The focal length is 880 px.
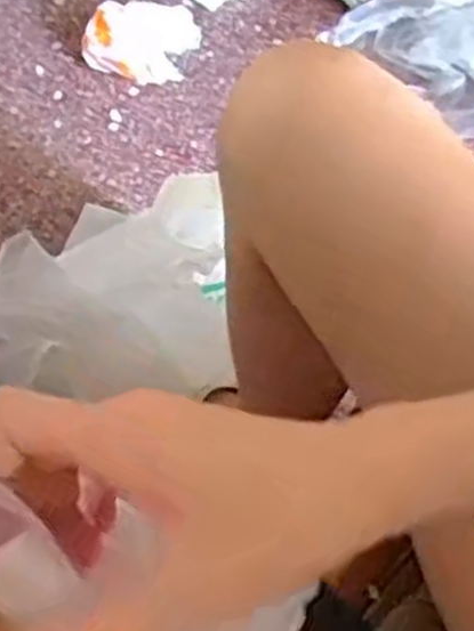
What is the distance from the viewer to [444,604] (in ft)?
1.656

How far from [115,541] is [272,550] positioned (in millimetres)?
50

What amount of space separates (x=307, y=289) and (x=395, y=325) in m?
0.049

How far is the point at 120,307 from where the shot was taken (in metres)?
0.742

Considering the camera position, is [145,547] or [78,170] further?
[78,170]

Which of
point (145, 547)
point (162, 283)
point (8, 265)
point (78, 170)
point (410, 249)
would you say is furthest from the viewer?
point (78, 170)

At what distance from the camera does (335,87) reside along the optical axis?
16.09 inches

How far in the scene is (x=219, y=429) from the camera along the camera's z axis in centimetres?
30.4

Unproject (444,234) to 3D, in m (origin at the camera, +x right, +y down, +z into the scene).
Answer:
(0.101, -0.040, 0.431)

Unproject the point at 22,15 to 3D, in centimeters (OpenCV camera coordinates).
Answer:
(-29.0, -40.5, 115.1)

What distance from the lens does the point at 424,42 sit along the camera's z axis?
113.4 centimetres

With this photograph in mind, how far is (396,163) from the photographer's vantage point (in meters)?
0.420

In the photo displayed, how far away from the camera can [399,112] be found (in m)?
0.416

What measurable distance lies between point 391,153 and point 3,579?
0.256 meters

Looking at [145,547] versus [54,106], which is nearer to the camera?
[145,547]

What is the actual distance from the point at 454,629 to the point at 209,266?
1.106ft

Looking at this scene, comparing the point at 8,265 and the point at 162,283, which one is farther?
the point at 162,283

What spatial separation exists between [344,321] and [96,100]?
28.56 inches

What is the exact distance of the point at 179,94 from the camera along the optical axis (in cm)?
111.1

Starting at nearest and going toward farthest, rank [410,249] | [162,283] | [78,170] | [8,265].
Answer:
[410,249], [8,265], [162,283], [78,170]

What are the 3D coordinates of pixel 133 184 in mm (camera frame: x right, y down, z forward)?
(-124, -157, 1041)

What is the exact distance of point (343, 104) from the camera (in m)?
0.411

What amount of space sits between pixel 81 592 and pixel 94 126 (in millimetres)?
868
